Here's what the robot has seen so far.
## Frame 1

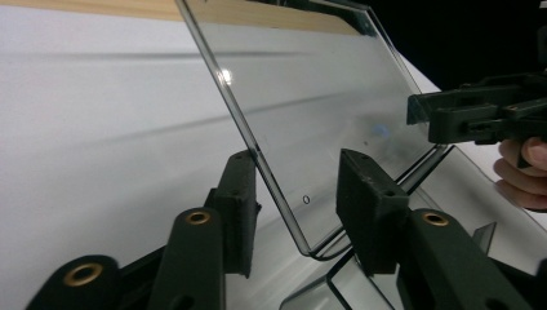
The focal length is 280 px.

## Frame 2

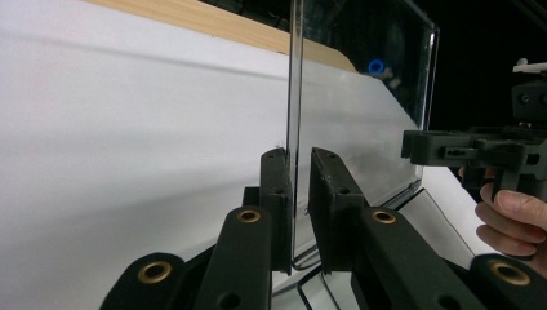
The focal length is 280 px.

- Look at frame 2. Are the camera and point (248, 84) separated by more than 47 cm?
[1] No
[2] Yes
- 1
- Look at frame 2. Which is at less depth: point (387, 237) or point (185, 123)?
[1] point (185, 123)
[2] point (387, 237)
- 2
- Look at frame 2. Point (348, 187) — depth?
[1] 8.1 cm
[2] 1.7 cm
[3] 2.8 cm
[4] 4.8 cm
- 1
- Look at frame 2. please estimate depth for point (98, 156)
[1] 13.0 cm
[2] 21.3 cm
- 1
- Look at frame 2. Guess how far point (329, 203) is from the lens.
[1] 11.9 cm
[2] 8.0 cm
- 2
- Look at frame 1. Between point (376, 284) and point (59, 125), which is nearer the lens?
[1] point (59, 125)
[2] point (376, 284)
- 1
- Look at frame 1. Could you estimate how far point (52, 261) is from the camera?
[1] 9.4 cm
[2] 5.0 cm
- 1
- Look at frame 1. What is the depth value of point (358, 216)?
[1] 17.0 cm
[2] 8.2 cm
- 2
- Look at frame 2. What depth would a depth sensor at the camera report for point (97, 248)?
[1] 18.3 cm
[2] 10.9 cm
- 2
